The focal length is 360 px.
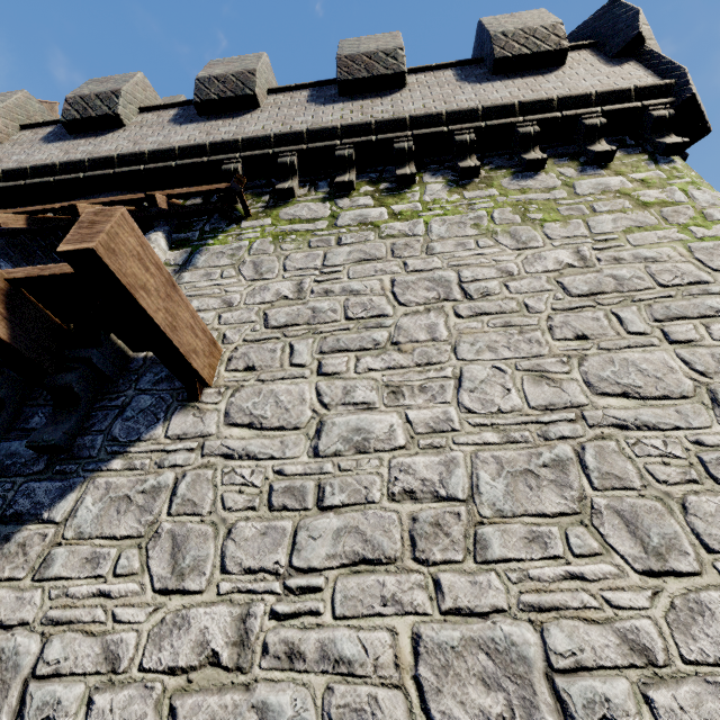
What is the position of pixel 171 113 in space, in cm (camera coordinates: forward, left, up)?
(793, 415, 544)

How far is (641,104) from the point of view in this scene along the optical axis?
5.70 meters

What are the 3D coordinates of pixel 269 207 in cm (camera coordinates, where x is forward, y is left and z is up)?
(596, 150, 253)

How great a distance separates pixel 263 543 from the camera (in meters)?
2.88

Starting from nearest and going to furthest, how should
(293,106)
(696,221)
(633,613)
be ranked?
(633,613) < (696,221) < (293,106)

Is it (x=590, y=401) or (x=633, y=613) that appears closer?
(x=633, y=613)

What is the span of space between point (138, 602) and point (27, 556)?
3.89 ft

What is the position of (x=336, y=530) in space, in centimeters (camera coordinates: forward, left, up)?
(287, 18, -136)

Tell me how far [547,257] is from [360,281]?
7.66 ft

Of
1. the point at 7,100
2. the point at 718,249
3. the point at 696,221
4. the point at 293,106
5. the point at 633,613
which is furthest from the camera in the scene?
the point at 7,100

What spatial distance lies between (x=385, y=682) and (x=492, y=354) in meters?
2.80

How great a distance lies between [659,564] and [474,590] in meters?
1.29

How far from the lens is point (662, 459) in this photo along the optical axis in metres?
2.90

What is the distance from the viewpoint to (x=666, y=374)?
10.9ft

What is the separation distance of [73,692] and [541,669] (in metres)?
3.11

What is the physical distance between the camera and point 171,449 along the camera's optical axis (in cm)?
348

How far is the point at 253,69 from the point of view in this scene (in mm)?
7410

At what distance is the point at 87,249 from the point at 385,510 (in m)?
2.90

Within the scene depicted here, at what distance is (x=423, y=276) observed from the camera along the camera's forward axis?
4523mm

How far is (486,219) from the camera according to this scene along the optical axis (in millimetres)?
5062

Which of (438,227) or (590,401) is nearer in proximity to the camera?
(590,401)

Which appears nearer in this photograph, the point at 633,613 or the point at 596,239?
the point at 633,613

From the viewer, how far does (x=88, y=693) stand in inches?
96.2
